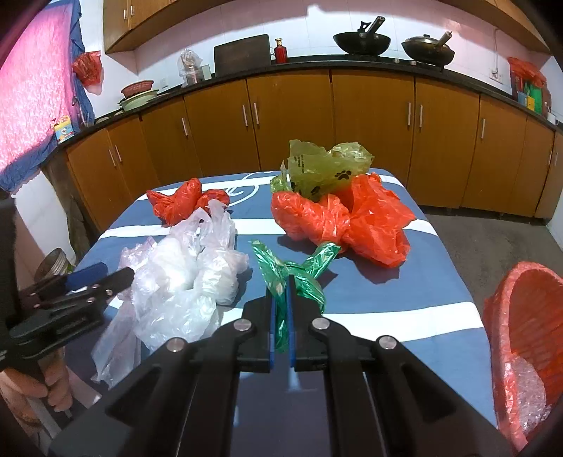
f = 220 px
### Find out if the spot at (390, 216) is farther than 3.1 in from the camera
Yep

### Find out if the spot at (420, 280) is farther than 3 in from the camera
Yep

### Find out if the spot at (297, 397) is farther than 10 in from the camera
Nope

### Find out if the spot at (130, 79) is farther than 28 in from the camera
Yep

